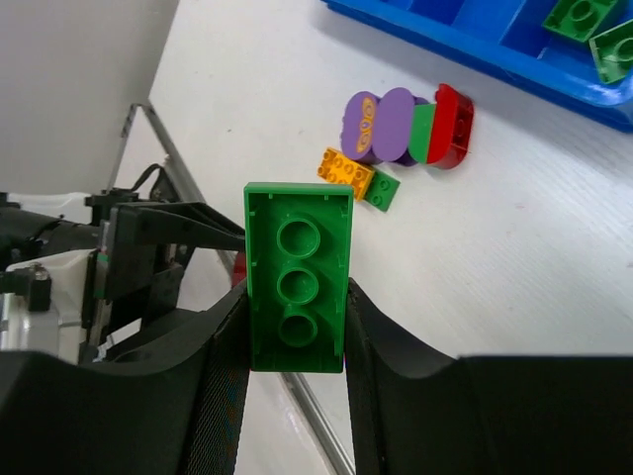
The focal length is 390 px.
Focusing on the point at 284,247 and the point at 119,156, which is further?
the point at 119,156

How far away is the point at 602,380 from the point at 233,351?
87 millimetres

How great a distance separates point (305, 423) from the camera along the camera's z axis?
0.45 m

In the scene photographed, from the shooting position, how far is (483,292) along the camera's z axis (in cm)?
30.9

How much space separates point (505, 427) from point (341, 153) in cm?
37.1

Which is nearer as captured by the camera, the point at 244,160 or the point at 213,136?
the point at 244,160

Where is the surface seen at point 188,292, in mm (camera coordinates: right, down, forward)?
(-219, 84, 660)

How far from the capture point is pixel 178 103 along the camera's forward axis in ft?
2.29

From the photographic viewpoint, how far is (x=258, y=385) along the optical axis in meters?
0.51

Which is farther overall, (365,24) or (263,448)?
(263,448)

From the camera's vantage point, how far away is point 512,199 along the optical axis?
0.29 meters

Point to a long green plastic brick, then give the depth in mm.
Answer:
(297, 262), 124 mm

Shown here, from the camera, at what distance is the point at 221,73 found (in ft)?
1.96

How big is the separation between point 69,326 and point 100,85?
0.76m

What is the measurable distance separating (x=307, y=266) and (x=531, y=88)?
0.25 meters

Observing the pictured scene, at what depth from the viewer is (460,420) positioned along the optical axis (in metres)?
0.04

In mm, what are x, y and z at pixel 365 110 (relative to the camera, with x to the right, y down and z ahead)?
(45, -123, 357)

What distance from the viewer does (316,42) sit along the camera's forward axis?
44.7 centimetres
